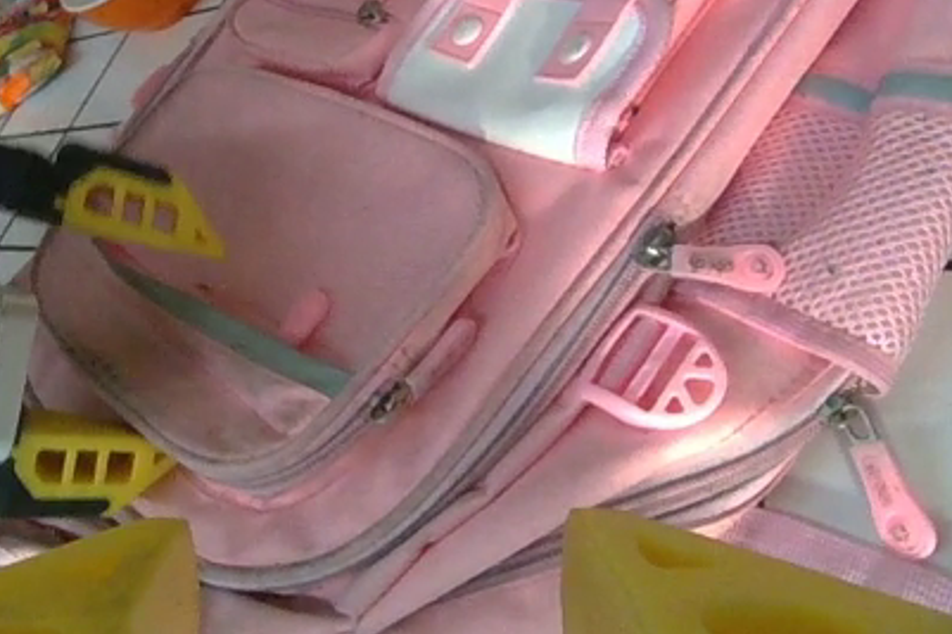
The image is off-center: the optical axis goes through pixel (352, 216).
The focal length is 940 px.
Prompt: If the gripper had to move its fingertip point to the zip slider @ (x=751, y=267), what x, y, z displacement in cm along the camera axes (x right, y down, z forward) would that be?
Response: [10.6, -2.1, 16.1]

